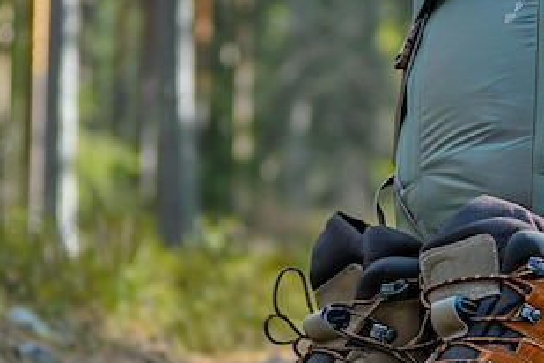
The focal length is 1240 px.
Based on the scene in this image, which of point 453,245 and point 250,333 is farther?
point 250,333

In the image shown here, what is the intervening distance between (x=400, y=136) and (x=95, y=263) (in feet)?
18.1

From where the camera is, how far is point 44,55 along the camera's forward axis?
47.5 feet

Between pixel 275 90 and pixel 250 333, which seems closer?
pixel 250 333

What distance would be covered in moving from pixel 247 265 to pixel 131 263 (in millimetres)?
2270

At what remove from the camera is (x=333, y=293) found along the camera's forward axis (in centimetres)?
335

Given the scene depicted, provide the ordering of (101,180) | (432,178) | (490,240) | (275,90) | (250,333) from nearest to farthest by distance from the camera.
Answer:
(490,240), (432,178), (250,333), (101,180), (275,90)

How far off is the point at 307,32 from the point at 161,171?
12701mm

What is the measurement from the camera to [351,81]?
27.0 metres

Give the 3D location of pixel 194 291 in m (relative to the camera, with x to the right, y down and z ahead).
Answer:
(-0.63, 0.90, 10.13)

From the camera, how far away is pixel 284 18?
103 ft

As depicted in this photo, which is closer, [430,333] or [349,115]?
[430,333]

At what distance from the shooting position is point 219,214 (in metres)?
22.2

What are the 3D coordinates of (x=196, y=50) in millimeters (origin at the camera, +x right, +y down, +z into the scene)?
(-1203, -2087, 19844)

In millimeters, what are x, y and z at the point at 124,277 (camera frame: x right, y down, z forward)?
(-1047, 680, 8817)

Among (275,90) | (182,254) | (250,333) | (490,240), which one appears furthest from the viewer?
(275,90)

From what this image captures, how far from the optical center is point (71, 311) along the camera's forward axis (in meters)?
8.10

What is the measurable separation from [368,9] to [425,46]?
24.7 meters

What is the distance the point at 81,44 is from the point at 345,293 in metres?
19.3

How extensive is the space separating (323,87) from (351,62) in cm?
88

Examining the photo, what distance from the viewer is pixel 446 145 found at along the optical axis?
11.2ft

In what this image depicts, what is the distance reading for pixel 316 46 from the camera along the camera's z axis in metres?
26.9

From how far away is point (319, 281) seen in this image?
339 cm
